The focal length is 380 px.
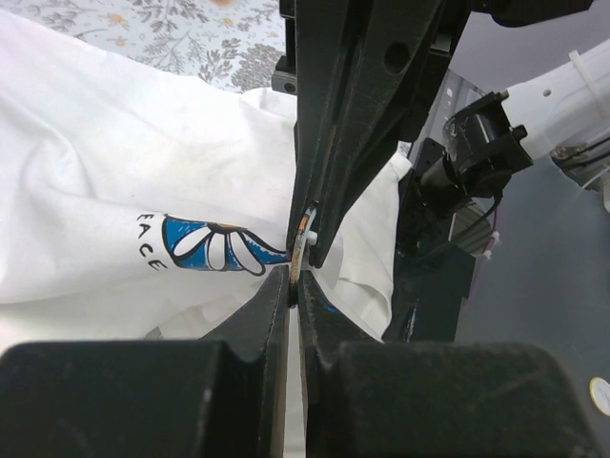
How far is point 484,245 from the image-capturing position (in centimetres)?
48.9

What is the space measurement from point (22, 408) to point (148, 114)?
41.8cm

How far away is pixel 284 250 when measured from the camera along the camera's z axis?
0.624ft

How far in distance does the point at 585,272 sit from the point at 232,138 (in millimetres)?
539

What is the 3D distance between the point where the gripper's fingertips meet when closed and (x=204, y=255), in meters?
0.06

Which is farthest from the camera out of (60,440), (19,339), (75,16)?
(75,16)

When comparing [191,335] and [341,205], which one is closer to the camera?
[341,205]

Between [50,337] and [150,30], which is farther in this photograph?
[150,30]

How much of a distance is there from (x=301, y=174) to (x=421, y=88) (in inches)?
2.62

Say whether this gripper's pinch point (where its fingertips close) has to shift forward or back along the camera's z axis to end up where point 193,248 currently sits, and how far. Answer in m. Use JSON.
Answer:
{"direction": "forward", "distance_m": 0.039}

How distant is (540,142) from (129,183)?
399 millimetres

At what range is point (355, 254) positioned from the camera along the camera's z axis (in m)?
0.41

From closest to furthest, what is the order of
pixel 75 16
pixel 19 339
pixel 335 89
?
pixel 335 89 < pixel 19 339 < pixel 75 16

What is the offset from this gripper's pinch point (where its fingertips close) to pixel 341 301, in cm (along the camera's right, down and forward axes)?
(4.6, 5.2, 23.0)

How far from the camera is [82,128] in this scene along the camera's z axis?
368mm

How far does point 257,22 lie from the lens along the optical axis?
0.54 m

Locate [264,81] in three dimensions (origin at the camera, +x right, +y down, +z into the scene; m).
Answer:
(-0.043, -0.196, 0.485)

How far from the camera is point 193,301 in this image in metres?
0.33

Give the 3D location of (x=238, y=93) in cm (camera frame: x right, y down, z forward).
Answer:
(-7.3, -17.2, 46.0)

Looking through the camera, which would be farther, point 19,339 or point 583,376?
point 583,376

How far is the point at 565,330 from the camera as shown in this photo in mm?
479

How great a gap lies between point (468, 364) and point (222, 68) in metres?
0.50

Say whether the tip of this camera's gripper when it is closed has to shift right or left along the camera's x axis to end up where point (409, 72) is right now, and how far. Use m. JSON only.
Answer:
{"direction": "right", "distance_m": 0.044}

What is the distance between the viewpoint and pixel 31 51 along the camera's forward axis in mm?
386

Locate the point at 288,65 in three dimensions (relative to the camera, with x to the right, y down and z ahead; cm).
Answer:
(-0.5, -8.3, 18.6)

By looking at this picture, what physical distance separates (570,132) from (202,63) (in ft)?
1.34

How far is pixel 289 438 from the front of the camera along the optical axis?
30.1cm
